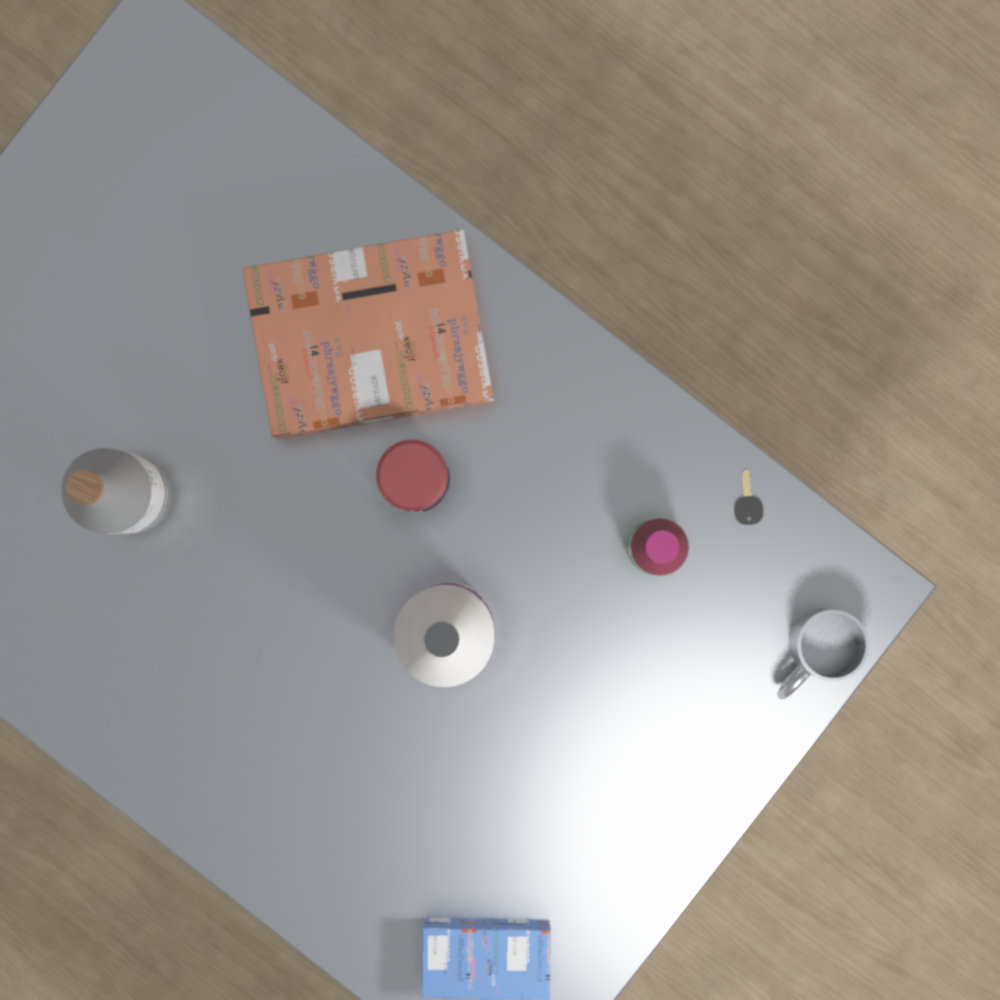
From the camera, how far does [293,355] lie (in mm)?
2500

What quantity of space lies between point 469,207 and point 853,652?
0.951 metres

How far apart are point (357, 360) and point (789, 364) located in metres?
0.915

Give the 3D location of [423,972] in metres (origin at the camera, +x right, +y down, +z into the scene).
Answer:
(-0.071, 0.440, 2.490)

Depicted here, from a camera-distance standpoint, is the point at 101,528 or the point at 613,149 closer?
the point at 101,528

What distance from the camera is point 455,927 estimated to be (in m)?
2.502

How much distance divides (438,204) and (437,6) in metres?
0.775

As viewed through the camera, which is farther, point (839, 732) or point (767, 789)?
point (839, 732)

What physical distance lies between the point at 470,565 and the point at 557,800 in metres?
0.240

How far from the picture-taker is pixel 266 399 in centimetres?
249.9

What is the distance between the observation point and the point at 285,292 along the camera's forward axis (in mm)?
2501

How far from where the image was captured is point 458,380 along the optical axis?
98.40 inches

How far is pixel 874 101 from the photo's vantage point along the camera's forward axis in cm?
327.9

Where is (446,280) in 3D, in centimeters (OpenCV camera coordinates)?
(-5.0, -20.5, 250.1)

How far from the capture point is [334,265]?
2501mm

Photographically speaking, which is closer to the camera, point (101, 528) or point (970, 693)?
point (101, 528)

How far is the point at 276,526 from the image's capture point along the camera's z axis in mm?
2570
